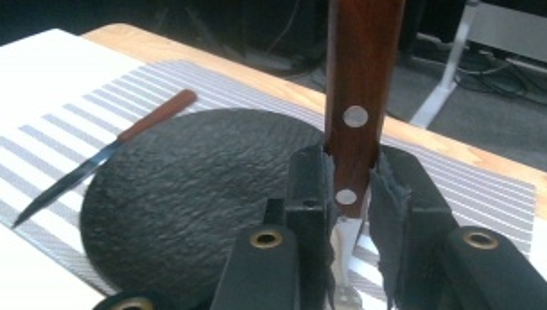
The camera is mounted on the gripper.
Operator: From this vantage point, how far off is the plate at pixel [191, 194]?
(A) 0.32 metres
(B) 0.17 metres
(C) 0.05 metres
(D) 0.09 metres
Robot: A
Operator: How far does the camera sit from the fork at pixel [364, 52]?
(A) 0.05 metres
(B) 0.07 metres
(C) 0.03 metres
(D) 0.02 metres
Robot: B
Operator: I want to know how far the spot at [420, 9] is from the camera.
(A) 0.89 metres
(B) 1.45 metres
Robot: B
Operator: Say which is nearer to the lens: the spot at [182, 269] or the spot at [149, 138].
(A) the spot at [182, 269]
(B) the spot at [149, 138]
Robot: A
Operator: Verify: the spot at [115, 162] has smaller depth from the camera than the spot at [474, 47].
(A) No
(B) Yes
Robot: B
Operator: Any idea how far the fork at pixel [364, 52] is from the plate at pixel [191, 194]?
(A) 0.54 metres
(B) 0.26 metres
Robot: B
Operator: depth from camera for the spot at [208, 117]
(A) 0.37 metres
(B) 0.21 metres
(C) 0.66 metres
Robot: A
